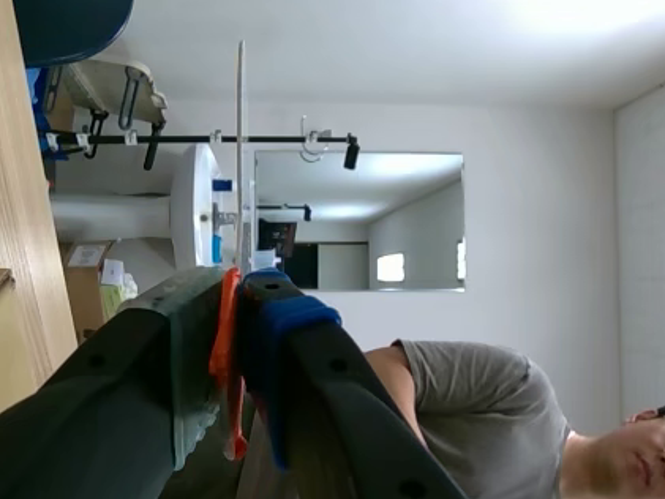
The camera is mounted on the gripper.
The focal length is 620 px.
**Question:** Please tell me the depth of point 142,128 as seen from the camera.
**Answer:** ~7.4 ft

**Question:** Is point 270,26 set back farther from the camera than point 550,152? Write 1 for yes and 0 for no.
**Answer:** 0

**Question:** how about point 612,101, is it farther than 10 ft from the camera
Write 1 for yes and 0 for no.
**Answer:** 0

**Question:** distance from point 142,128 to point 509,386?
**Answer:** ~5.8 ft

**Question:** From this vantage point, how far off is point 202,103?
**Answer:** ~8.1 ft

**Question:** Depth estimate for point 514,21, please.
**Answer:** ~6.1 ft

